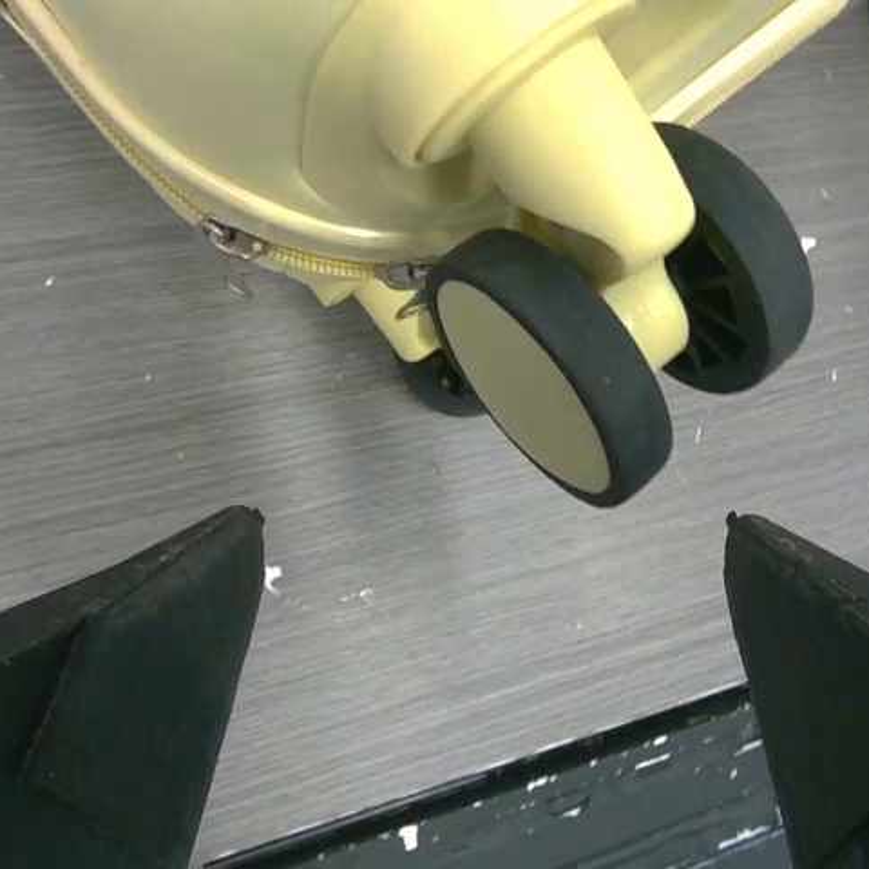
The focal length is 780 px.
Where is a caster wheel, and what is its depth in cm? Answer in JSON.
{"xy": [540, 344], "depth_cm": 12.0}
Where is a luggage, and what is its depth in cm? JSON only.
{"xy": [406, 149], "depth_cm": 11.6}
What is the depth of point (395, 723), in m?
0.306
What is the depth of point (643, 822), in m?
0.337
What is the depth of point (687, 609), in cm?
34.4
